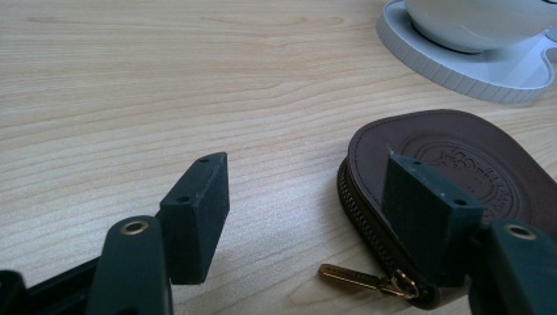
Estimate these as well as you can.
**The brown pouch at column 461, row 172 is how far from the camera?**
139 mm

**Please compare the point at column 33, row 227 and the point at column 117, row 284 and say which is nearer to the camera.**
The point at column 117, row 284

**If you measured from the camera, would the point at column 350, row 95 or the point at column 93, row 100 be closer?**
The point at column 93, row 100

**50 mm — is the point at column 234, row 273 closer than that to the camera?**
No

**whats closer to the camera the point at column 493, row 106 or the point at column 319, row 267**
The point at column 319, row 267

**how far is it the point at column 93, row 100 to the brown pouch at column 461, row 172**
199 mm

